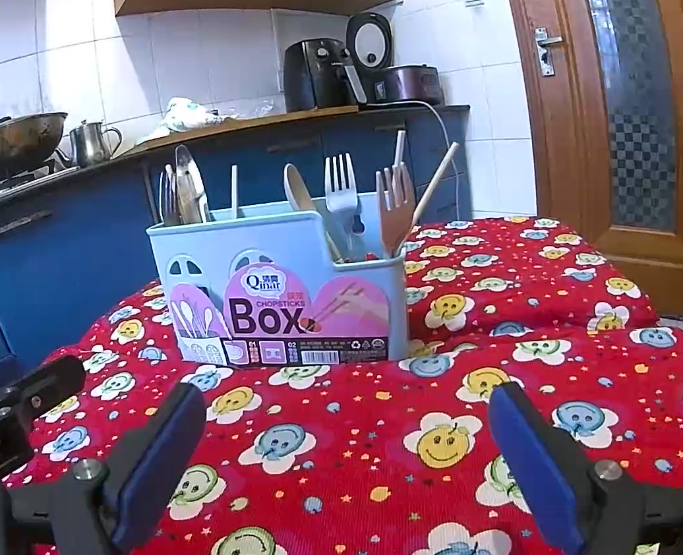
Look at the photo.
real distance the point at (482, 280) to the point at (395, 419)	7.7 in
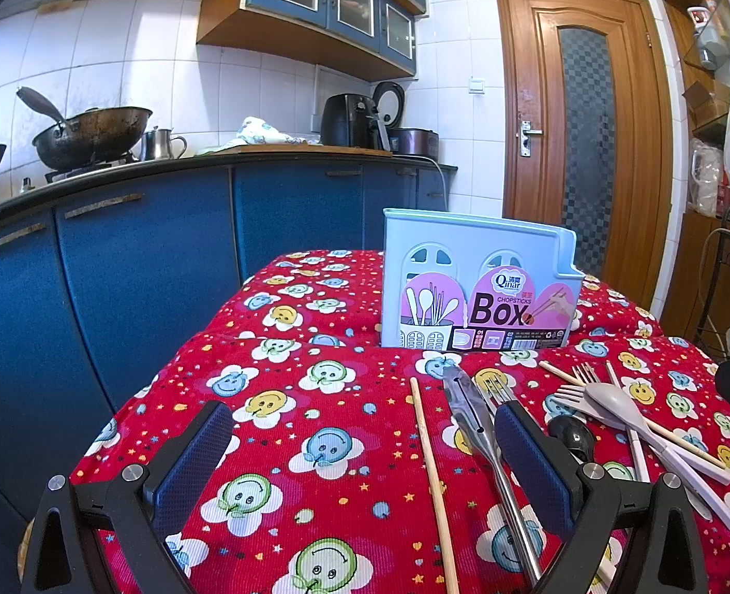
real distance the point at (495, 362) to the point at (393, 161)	38.9 in
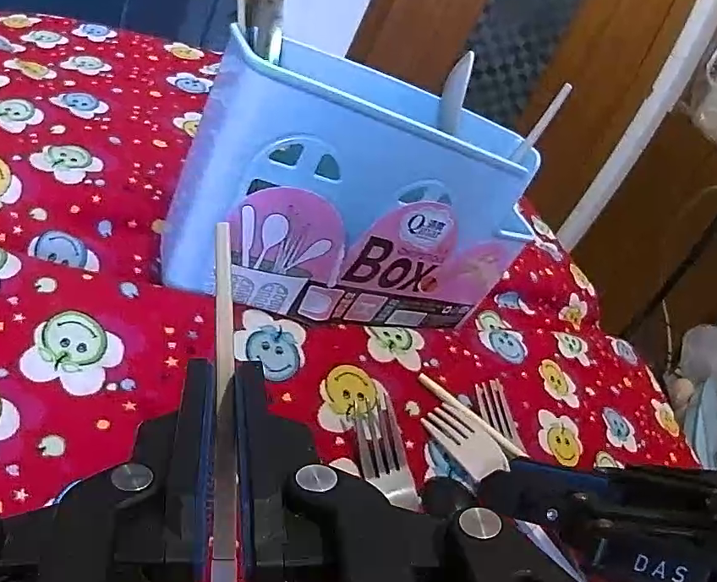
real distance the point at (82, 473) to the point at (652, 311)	29.0 in
